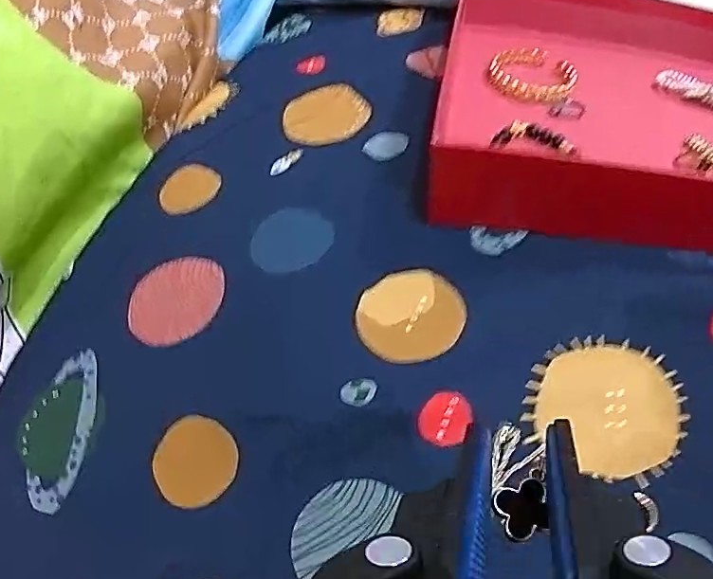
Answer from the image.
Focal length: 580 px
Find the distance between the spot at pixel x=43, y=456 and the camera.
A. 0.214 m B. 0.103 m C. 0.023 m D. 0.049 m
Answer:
A. 0.214 m
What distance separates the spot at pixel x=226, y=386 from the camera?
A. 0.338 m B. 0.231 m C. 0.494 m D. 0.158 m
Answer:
B. 0.231 m
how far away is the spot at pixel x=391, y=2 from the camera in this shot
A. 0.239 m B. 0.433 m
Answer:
B. 0.433 m
